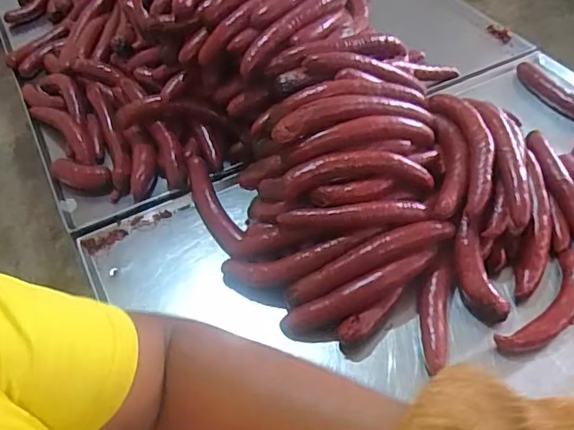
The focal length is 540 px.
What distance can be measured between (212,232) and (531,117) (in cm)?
68.8

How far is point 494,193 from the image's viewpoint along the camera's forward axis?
2.766 feet

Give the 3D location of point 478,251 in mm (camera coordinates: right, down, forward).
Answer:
(291, 56, 833)

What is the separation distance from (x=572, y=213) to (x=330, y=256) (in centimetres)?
42.0

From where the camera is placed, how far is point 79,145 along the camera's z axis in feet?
3.368

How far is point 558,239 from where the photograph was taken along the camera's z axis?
35.09 inches

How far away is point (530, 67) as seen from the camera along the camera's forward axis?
3.835 feet

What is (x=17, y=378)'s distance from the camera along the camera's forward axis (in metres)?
0.286

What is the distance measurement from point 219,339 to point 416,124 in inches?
23.11

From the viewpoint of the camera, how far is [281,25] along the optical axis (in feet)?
2.988

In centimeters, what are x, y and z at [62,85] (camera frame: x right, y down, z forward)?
(-47.8, -27.6, 112.3)

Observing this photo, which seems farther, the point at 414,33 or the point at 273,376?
the point at 414,33

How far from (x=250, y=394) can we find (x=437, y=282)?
50.9 cm

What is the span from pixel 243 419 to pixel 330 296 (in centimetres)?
43.4

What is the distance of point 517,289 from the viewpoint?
2.765 ft

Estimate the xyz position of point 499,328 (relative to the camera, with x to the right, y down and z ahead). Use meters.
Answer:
(0.313, 0.168, 0.810)

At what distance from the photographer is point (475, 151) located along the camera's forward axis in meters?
0.878

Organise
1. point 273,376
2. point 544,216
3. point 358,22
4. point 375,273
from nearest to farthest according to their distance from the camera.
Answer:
point 273,376 < point 375,273 < point 544,216 < point 358,22

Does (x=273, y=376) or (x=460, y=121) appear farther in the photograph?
(x=460, y=121)

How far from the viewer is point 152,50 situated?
1.020m

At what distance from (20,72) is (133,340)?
106.1 centimetres

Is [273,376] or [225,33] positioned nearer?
[273,376]

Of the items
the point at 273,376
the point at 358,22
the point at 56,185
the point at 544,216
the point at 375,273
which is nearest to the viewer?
the point at 273,376
